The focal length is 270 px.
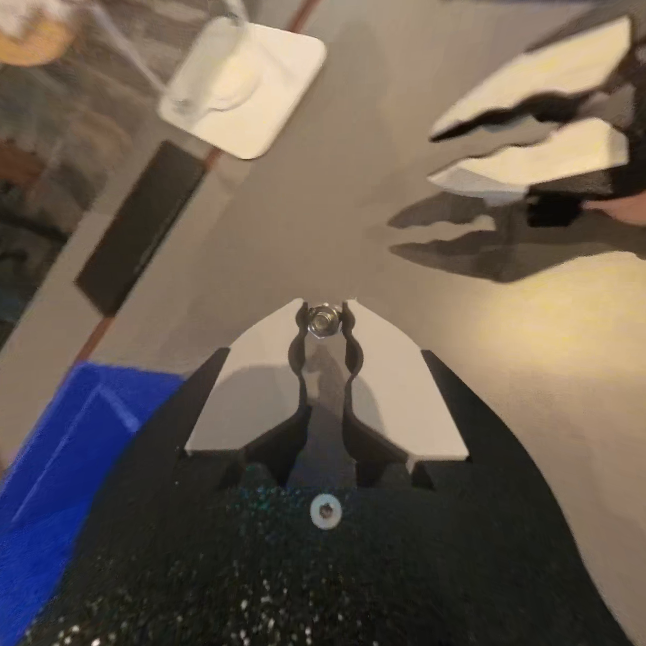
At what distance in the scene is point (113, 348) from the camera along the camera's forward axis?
36.6 cm

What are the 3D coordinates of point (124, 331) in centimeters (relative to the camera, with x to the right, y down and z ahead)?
(-26.6, 1.1, 36.4)

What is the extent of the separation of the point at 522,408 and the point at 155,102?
213.0 centimetres

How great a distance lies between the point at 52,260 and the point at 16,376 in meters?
1.66

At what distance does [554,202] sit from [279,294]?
0.774 ft

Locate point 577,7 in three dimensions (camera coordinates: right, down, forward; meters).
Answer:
(0.231, -0.286, 0.246)

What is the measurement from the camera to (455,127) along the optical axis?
169 mm

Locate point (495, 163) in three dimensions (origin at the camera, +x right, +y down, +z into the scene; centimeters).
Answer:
(10.1, -9.3, 15.8)

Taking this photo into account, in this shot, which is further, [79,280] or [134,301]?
[79,280]

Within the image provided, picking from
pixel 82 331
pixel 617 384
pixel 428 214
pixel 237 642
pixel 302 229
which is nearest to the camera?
pixel 237 642

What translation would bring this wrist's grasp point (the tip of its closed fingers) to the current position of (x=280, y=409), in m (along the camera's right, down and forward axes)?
(-0.012, 0.033, -0.071)

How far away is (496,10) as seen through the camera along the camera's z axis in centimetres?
27.0

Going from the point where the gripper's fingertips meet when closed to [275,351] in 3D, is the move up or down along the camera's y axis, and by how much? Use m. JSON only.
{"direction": "down", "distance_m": 0.019}

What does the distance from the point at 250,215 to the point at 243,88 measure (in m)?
0.18

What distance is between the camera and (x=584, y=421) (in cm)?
20.1

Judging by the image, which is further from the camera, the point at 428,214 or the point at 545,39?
the point at 428,214

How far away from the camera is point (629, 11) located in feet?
0.43

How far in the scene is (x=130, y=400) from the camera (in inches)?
8.70

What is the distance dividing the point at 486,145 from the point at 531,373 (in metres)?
0.21

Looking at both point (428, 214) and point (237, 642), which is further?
point (428, 214)

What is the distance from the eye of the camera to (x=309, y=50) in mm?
332

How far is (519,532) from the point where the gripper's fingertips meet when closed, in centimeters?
11.1

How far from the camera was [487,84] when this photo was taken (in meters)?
0.16

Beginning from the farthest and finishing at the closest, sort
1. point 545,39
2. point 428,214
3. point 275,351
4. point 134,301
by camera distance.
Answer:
point 134,301
point 428,214
point 545,39
point 275,351

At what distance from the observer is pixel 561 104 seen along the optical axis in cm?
15.2

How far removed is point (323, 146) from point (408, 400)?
1.062 feet

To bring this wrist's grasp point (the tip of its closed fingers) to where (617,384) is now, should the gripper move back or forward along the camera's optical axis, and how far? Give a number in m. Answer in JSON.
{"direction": "forward", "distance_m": 0.054}
